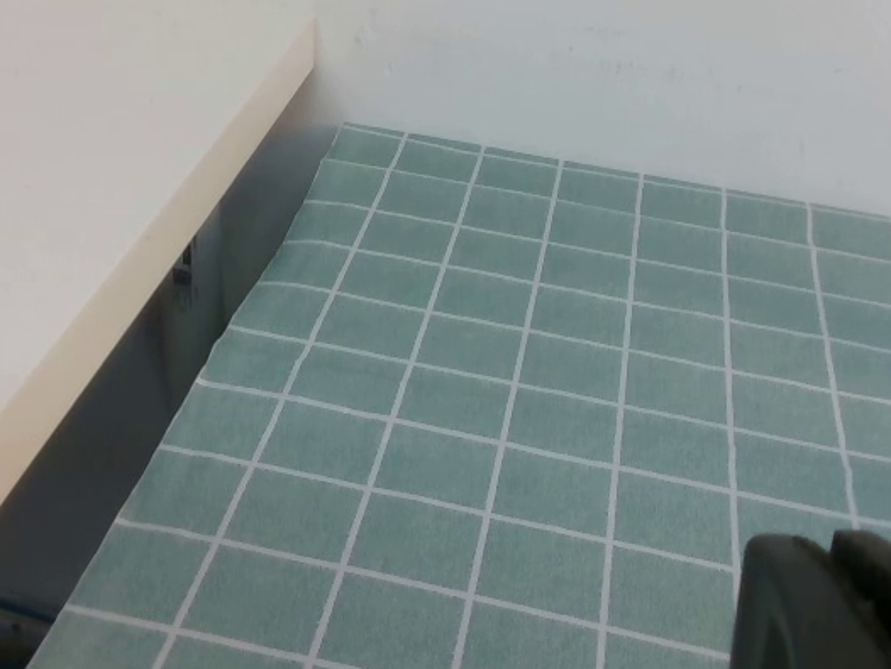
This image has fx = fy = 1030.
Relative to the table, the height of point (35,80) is 6.4 centimeters.
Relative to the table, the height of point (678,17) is 9.4 centimeters.
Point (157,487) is 0.0 centimeters above the table.
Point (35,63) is 6.4 centimeters above the table.
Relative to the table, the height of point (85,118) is 6.3 centimeters.
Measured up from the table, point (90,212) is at 6.3 centimeters.
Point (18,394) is 6.1 centimeters above the table.
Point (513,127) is 1.6 centimeters above the table.
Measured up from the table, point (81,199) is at 6.2 centimeters.
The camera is 30.0 centimeters above the table.
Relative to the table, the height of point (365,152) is 0.0 centimeters.
